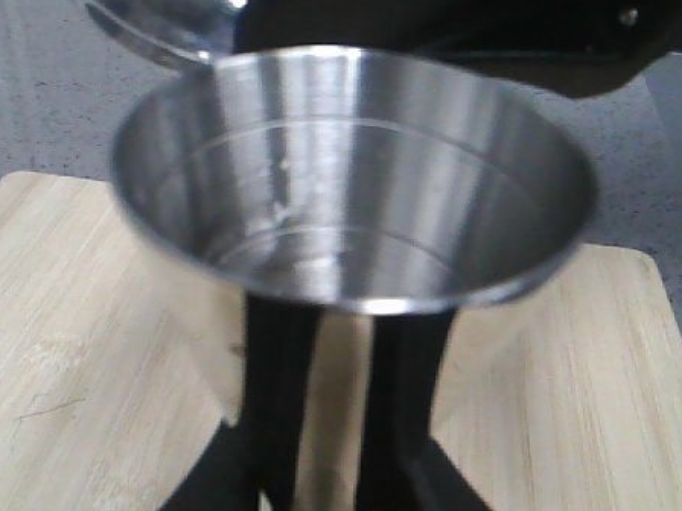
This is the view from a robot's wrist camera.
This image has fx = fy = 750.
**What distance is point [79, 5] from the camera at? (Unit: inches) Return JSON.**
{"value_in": 4.3}

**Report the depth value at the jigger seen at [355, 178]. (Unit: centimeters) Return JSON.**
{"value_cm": 9.5}

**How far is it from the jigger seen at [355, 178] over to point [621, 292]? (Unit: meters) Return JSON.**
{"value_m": 0.224}

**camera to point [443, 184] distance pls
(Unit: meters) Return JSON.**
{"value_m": 0.091}

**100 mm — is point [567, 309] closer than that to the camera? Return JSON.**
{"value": false}

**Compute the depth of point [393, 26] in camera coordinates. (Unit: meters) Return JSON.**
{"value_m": 0.105}

